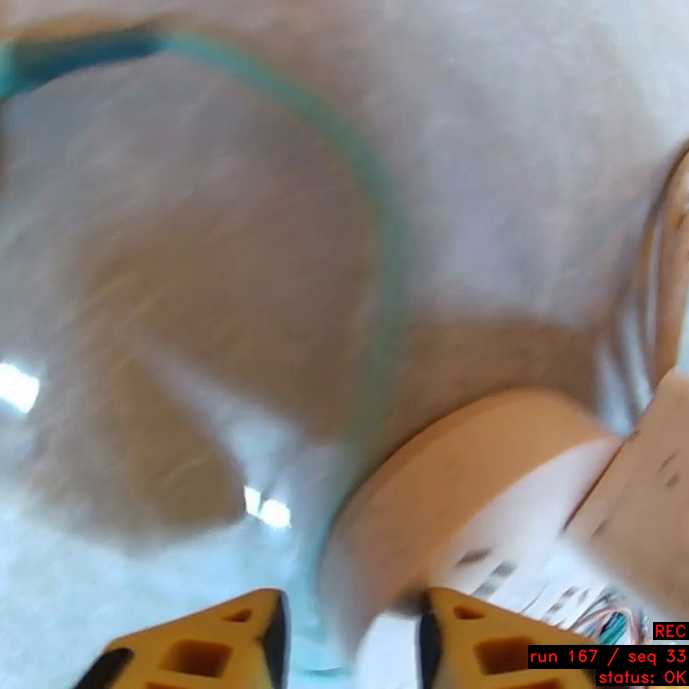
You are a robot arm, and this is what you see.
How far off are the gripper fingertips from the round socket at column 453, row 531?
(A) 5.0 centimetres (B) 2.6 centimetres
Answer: (B) 2.6 centimetres
